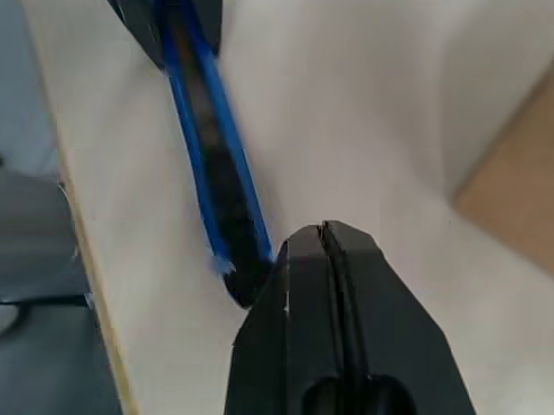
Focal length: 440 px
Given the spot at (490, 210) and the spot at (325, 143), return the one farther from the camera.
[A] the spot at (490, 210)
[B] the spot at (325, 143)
[B] the spot at (325, 143)
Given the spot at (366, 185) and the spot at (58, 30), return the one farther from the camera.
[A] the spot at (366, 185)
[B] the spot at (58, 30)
[B] the spot at (58, 30)
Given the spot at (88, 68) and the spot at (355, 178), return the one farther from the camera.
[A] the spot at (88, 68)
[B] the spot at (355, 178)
[A] the spot at (88, 68)
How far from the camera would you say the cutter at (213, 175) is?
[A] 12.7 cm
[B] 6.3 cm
[A] 12.7 cm
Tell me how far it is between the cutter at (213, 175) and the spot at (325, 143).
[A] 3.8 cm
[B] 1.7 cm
[A] 3.8 cm
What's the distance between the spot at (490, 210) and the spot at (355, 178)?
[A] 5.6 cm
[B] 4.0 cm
[B] 4.0 cm
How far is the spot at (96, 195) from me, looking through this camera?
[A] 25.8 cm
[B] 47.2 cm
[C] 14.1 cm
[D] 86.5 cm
[C] 14.1 cm
